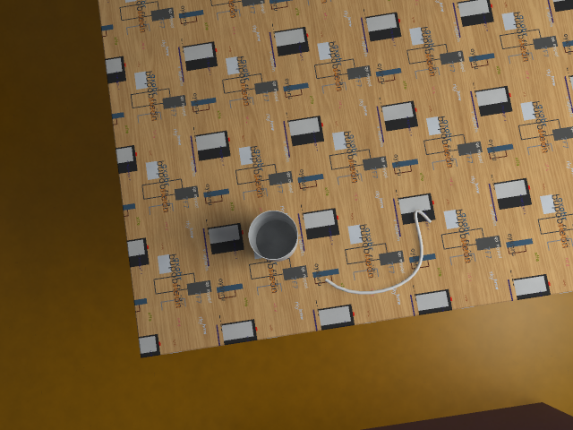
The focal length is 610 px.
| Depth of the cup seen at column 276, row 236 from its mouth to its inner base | 10 cm |
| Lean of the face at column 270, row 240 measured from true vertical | 90° |
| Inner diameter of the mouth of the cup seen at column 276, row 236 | 8 cm |
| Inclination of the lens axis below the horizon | 83° |
